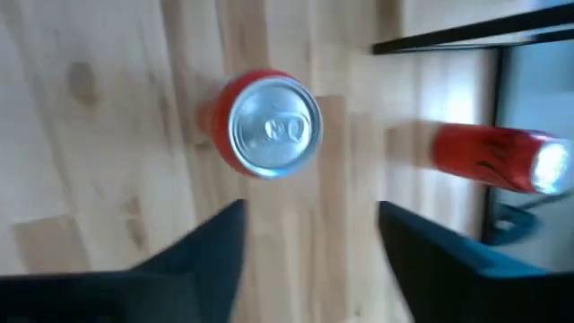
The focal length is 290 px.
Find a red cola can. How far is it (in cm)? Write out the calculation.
Position in the image: (513, 158)
Endpoints: (498, 187), (504, 128)
Size in the image = √((504 − 498)² + (187 − 128)²) = 59 px
True size ≈ 6.3 cm
Depth = focal length × true size ÷ size in the image = 290 × 6.3 ÷ 59 = 31.0 cm
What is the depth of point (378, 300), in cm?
39.8
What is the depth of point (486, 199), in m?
0.441
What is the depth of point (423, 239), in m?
0.075
